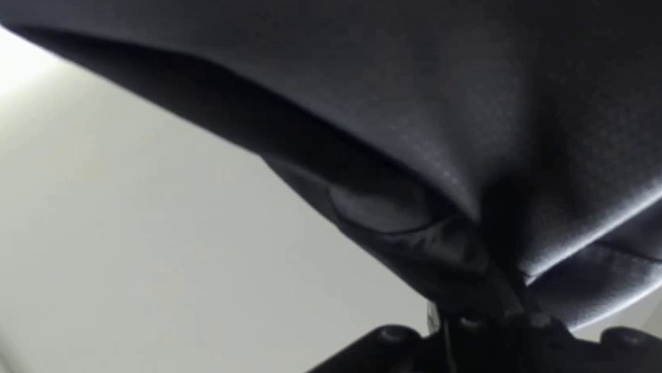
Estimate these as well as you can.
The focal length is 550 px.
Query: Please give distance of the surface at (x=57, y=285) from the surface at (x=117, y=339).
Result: It's about 26 cm.
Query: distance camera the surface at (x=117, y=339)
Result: 134 cm.
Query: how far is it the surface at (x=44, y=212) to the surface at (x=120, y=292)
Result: I get 40 cm.
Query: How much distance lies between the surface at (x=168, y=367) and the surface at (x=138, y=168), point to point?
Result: The distance is about 69 cm.
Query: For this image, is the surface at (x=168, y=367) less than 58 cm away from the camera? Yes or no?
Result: No.
